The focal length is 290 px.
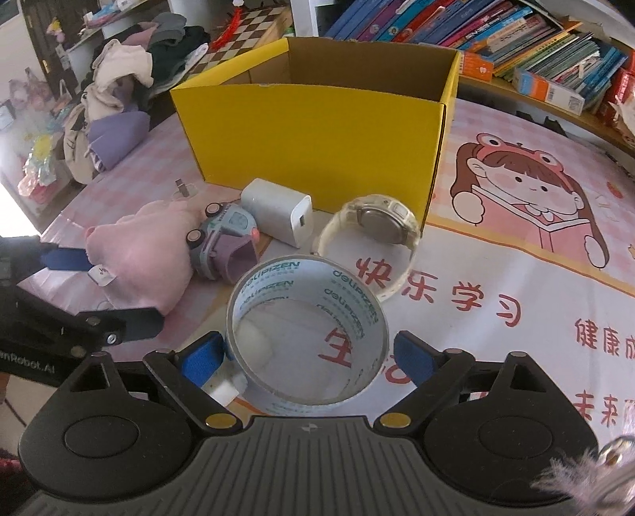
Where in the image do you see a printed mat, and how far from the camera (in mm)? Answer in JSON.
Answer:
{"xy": [516, 254], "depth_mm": 213}

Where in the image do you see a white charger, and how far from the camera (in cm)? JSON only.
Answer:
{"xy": [278, 216], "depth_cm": 21.9}

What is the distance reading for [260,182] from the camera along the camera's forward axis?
0.757ft

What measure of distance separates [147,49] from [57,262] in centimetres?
55.8

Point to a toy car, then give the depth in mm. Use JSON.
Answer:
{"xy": [224, 246], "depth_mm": 209}

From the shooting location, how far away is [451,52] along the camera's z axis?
24.9cm

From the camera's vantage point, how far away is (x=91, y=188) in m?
0.373

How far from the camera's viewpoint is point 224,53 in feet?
1.495

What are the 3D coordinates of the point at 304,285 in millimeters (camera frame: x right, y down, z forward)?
(-2, 14, 184)

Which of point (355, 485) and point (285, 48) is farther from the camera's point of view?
point (285, 48)

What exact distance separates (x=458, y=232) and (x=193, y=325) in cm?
23.2

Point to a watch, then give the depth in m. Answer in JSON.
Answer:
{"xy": [377, 226], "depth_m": 0.218}

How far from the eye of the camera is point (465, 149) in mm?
312

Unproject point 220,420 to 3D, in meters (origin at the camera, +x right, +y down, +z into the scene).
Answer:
(-0.019, 0.034, 0.056)

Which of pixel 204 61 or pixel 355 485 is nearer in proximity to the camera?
pixel 355 485

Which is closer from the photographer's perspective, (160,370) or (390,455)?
(390,455)

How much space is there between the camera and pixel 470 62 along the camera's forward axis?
37.7cm

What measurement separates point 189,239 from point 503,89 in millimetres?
550

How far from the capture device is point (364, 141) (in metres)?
0.186

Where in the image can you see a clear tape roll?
(308, 330)

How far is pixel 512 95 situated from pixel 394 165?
0.425 meters

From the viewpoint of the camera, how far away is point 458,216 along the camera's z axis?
246 millimetres
